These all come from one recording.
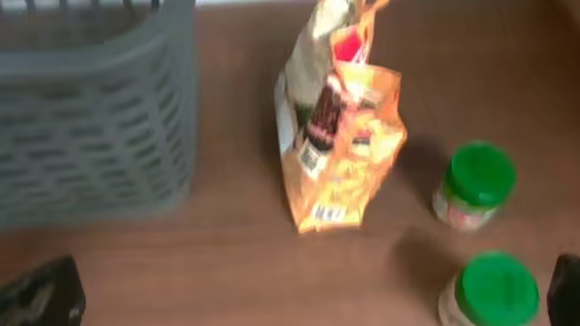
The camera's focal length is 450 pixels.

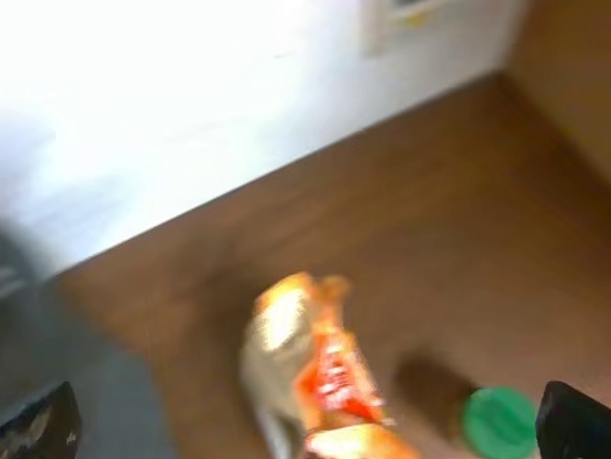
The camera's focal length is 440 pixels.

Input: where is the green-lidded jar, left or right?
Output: right
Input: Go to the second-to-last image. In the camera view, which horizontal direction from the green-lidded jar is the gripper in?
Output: left
